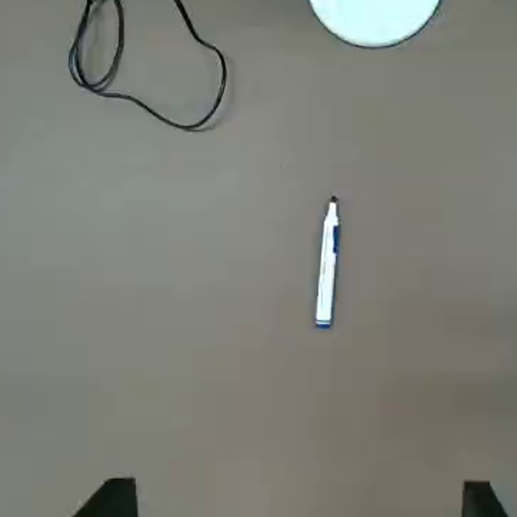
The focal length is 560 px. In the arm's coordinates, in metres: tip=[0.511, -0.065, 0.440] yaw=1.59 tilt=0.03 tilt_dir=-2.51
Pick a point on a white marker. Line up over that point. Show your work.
White marker: at (332, 223)
Spot straight below the gripper: (339, 315)
Gap right in the picture ≈ -0.007 m
Gap up in the picture ≈ 0.097 m
Picture right, in the arm's axes = (cos(yaw), sin(yaw)) = (cos(1.59), sin(1.59)) = (-0.019, 1.000)
Picture up, in the arm's axes = (-sin(yaw), cos(yaw)) = (-1.000, -0.019)
Move = gap right × picture right + gap up × picture up = -0.007 × (-0.019, 1.000) + 0.097 × (-1.000, -0.019) = (-0.097, -0.009) m
New position = tip + move = (0.511, -0.065) + (-0.097, -0.009) = (0.414, -0.074) m
Distance to move = √((-0.097)² + (-0.009)²) = 0.097 m
Lined up before moving (within 0.02 m)? 0.097 ≥ 0.02, so no
